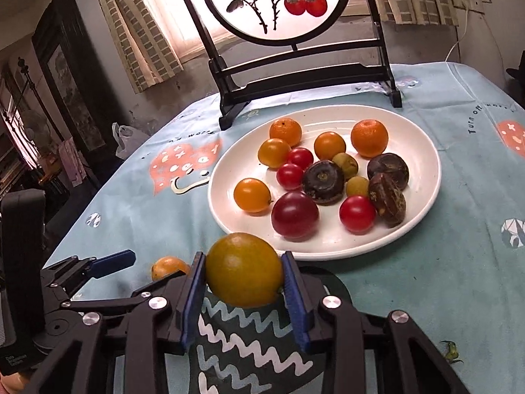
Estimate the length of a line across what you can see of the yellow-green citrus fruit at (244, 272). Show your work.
Physical size ~ 4.0 cm
Edge pixels: (243, 232), (245, 308)
Size in the image = sqrt((245 - 243)**2 + (308 - 232)**2) = 76 px
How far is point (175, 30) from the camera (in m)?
1.04
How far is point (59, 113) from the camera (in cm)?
138.4
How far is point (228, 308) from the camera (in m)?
0.18
